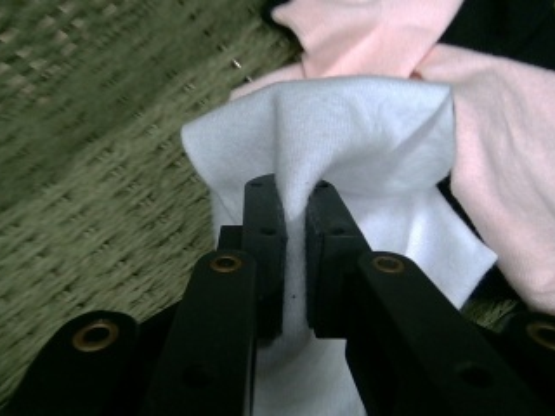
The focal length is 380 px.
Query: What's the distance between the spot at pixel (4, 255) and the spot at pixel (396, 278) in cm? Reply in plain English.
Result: My estimate is 17.7 cm.
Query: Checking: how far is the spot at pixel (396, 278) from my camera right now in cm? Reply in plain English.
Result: I'd say 7.2 cm.
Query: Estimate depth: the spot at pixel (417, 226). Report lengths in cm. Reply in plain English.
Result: The depth is 14.9 cm.
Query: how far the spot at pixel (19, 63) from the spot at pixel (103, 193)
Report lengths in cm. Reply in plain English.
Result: It's about 6.5 cm.
